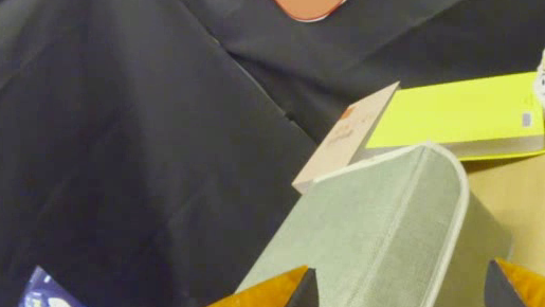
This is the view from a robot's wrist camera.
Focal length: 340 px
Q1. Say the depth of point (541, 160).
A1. 32.4 centimetres.

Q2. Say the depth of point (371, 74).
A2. 75.1 centimetres.

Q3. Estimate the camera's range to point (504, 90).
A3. 40.6 centimetres.

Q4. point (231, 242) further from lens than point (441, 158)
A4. Yes.

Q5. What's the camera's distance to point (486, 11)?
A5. 48.6 centimetres.

